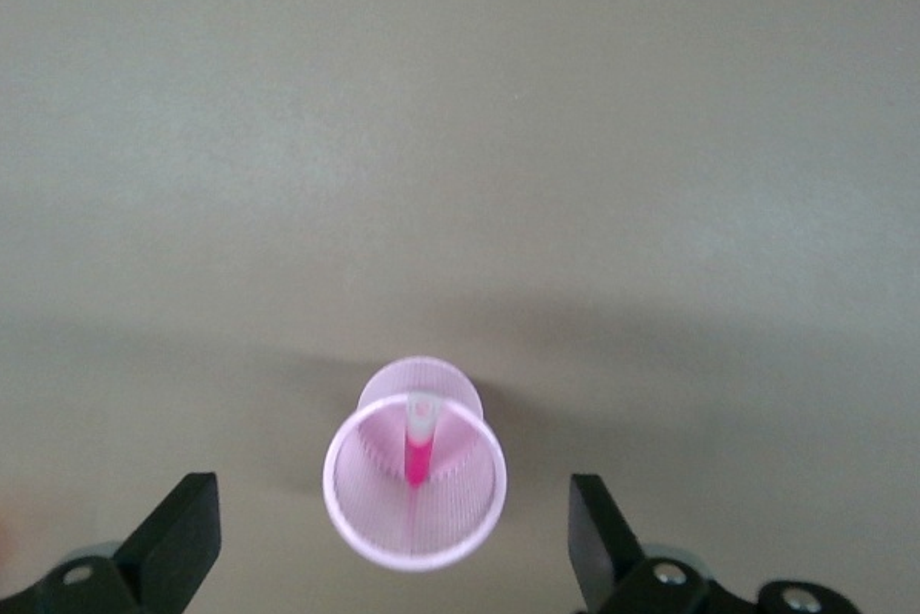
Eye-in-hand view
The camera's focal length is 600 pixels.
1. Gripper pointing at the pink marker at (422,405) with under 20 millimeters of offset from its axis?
Yep.
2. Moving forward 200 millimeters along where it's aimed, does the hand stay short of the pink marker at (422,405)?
Nope.
